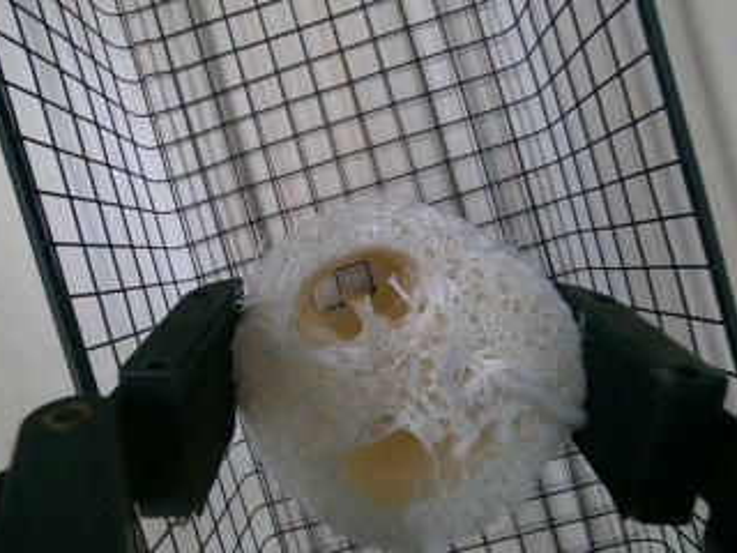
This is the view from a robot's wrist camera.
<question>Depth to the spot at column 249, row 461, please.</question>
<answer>7.7 inches</answer>
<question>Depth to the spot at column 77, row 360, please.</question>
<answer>4.4 inches</answer>
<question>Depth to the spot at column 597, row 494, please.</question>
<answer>7.6 inches</answer>
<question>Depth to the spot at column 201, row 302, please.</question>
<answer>3.4 inches</answer>
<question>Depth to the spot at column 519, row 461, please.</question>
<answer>3.2 inches</answer>
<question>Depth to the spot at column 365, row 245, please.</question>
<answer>3.3 inches</answer>
